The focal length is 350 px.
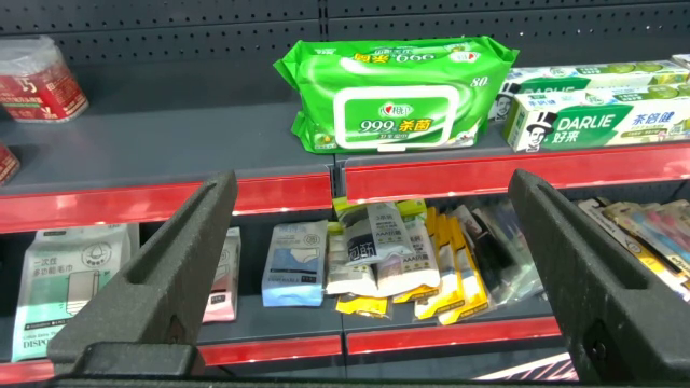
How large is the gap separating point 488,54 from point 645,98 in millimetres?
151

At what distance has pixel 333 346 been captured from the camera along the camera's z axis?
25.81 inches

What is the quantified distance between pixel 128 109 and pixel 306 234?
0.403 meters

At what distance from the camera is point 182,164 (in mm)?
351

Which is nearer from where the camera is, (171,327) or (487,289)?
(171,327)

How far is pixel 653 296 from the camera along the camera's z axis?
74 mm

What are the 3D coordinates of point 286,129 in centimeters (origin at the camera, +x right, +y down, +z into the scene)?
(-6.4, -6.8, 38.9)

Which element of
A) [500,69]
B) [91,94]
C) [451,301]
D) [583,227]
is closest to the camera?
[583,227]

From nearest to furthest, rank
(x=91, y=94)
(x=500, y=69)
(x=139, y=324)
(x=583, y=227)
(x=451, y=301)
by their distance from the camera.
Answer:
(x=139, y=324) < (x=583, y=227) < (x=500, y=69) < (x=91, y=94) < (x=451, y=301)

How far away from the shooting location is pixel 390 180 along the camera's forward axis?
0.311m

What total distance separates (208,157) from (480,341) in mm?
551

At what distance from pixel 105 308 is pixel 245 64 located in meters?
0.508

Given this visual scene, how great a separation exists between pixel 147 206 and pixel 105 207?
0.134 ft

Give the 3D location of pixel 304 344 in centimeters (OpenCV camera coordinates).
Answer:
(-7.5, 28.2, 65.3)

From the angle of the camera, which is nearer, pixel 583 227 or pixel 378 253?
pixel 583 227

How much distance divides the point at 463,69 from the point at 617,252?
0.208 m

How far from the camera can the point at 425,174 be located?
31.1cm

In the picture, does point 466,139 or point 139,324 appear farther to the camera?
point 466,139

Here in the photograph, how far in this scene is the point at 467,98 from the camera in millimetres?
274

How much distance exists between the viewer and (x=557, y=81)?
0.329 meters

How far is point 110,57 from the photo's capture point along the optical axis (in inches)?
21.04

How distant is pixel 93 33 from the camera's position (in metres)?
0.515

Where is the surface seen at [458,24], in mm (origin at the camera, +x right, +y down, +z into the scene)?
(164, -243, 511)
